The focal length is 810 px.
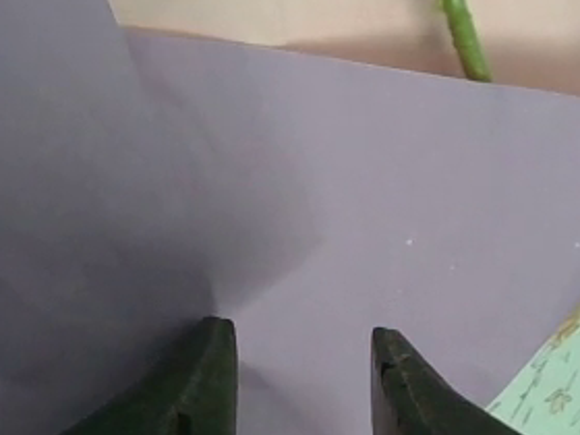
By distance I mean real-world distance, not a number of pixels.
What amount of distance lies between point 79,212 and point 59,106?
17 mm

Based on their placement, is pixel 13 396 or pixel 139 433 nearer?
pixel 139 433

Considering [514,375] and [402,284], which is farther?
[514,375]

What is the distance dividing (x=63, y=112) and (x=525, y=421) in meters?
0.203

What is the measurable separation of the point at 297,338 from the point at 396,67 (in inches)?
2.32

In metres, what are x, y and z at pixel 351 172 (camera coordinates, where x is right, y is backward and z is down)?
(0.012, -0.163, -0.009)

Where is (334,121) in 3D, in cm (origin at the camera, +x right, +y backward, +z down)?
(0.9, -15.5, -1.8)

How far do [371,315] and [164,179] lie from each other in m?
0.071

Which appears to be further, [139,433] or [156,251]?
[156,251]

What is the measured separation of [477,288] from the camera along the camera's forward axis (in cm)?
21.4

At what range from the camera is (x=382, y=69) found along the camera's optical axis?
0.528 ft

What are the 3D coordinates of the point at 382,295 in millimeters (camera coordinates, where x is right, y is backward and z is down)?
(21, -184, 18)

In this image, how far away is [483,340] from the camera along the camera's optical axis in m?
0.226

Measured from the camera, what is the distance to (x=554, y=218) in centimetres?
23.2

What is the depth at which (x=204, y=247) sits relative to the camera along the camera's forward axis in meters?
0.141

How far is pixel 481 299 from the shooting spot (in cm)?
21.7

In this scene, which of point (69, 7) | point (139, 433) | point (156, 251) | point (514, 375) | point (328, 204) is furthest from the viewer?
point (514, 375)

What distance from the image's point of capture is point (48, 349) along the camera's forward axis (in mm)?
125

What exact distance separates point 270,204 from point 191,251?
0.062ft

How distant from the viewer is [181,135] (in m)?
0.131

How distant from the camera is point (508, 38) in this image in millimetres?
191

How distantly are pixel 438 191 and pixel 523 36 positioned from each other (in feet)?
0.145

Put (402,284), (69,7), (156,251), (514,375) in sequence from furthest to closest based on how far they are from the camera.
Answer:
(514,375) > (402,284) > (156,251) > (69,7)
